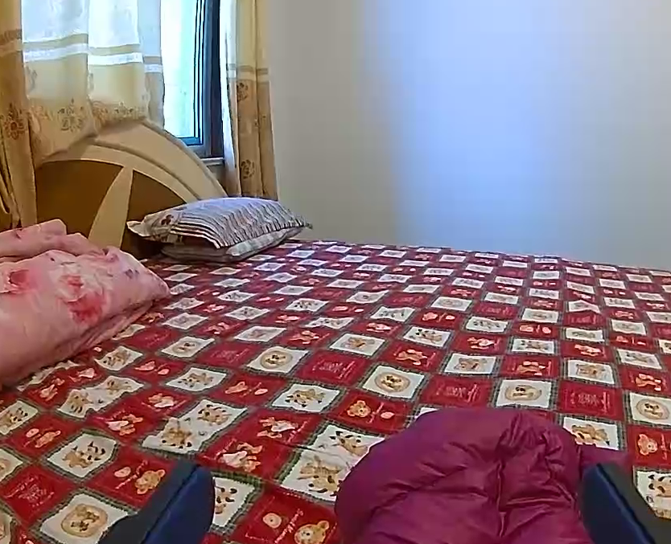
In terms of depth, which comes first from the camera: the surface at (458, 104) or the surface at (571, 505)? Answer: The surface at (571, 505).
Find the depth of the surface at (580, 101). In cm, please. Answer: Around 210 centimeters.
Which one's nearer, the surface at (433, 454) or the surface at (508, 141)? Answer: The surface at (433, 454).
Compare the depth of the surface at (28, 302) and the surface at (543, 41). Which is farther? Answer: The surface at (543, 41).
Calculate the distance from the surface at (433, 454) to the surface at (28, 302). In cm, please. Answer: Around 73 centimeters.
